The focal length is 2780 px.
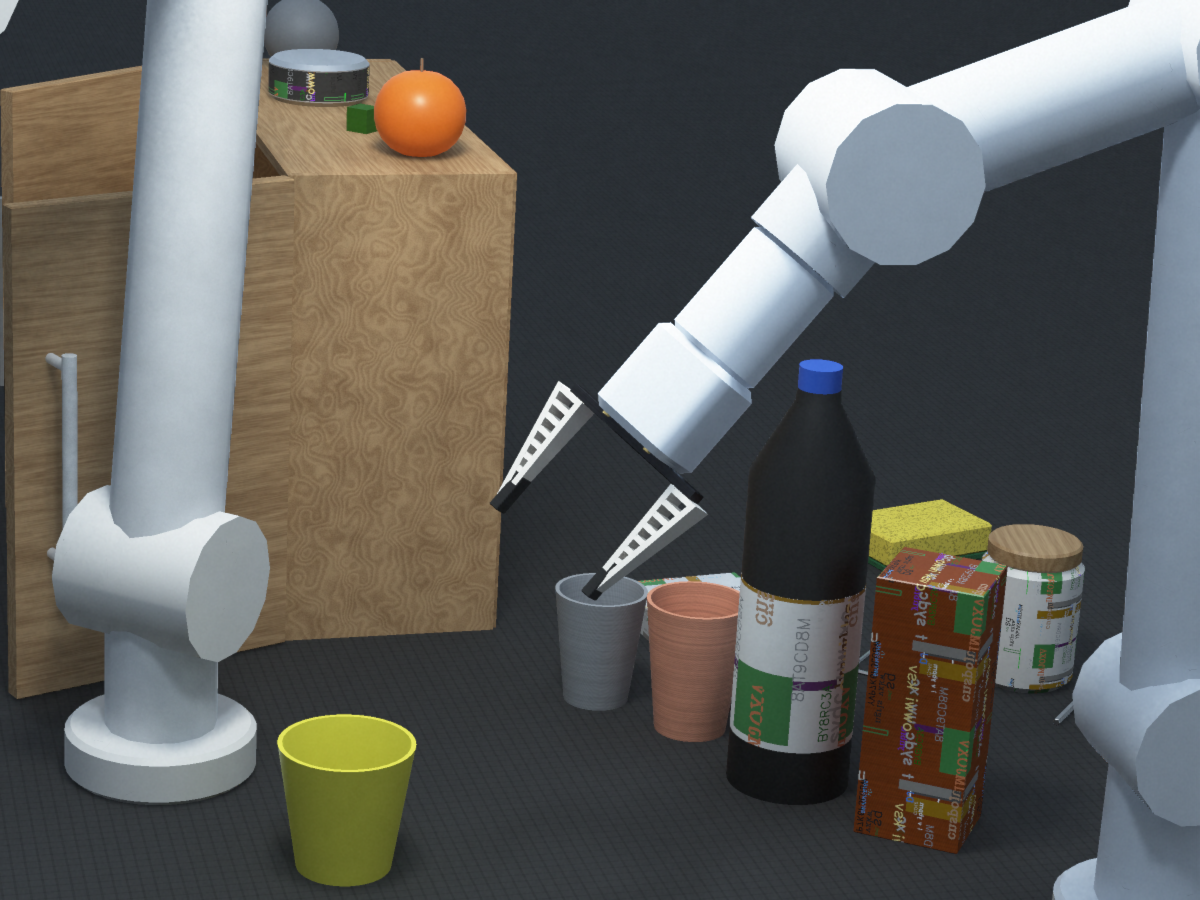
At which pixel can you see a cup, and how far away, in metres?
(692,658), 2.028 metres

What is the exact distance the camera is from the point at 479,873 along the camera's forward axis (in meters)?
1.84

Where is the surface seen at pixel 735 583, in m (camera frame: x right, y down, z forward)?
(0.112, 0.111, 2.302)

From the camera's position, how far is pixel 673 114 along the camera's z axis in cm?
430.5

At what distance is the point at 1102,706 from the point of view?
5.708ft

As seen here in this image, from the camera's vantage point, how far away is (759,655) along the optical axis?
194.0cm

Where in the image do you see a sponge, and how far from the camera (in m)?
[926, 531], 2.434 m

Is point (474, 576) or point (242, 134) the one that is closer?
point (242, 134)

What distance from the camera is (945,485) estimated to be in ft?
8.72

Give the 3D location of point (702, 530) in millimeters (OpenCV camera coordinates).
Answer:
(92, 72, 2499)

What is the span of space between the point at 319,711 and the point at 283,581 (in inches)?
5.56

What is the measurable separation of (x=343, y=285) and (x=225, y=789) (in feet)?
1.36

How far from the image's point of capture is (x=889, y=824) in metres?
1.92

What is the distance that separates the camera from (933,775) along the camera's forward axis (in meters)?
1.89

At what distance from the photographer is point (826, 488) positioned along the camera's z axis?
189.2 centimetres

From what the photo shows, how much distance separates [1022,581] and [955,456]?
23.84 inches

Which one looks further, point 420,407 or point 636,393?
point 420,407

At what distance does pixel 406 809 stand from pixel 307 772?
16.2cm

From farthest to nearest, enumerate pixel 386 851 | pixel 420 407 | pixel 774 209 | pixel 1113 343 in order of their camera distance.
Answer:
pixel 1113 343, pixel 420 407, pixel 386 851, pixel 774 209
